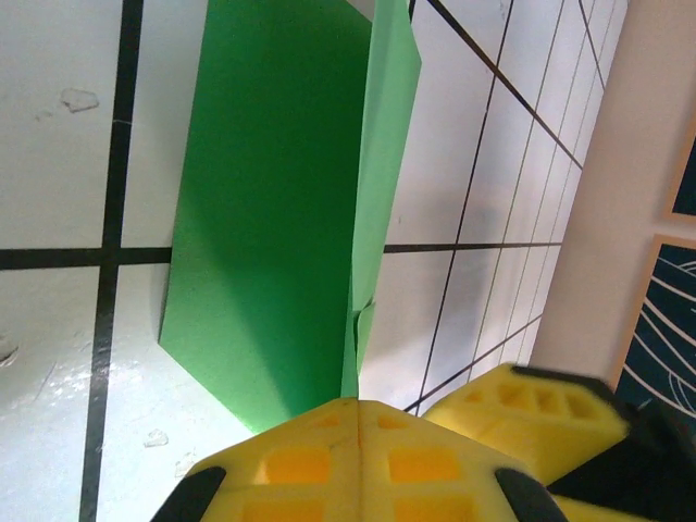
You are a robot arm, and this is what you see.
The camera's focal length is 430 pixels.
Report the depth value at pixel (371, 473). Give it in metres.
0.062 metres
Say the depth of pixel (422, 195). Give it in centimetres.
20.2 centimetres
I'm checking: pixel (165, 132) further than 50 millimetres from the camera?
Yes
